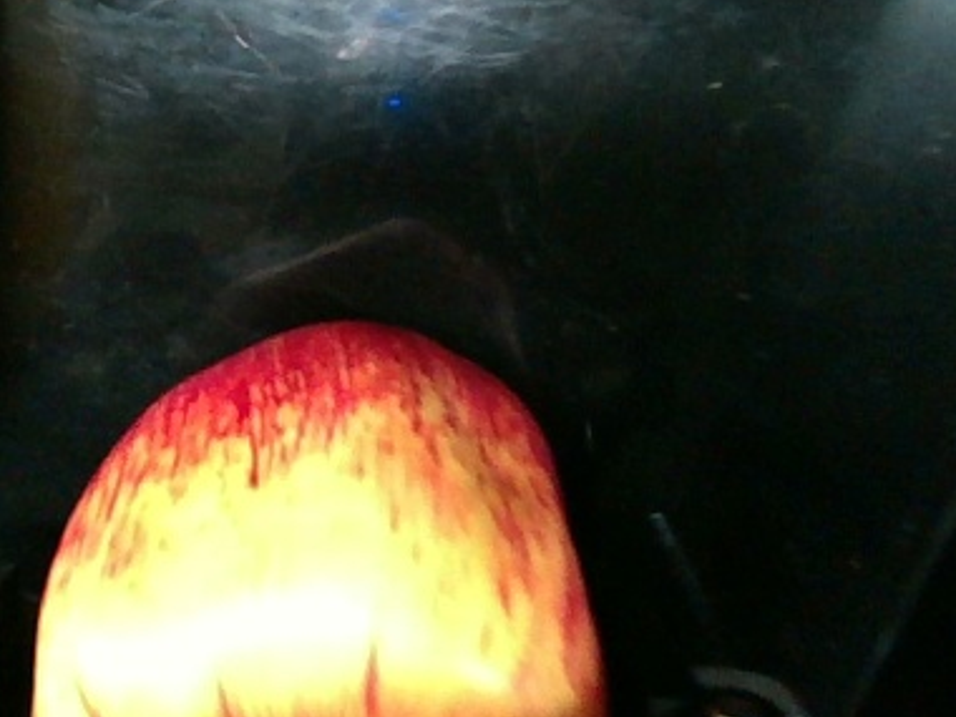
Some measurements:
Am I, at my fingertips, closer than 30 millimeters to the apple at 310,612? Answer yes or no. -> No.
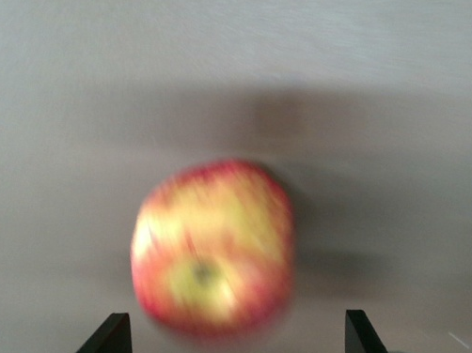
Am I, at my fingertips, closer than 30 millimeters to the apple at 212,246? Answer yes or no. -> No.
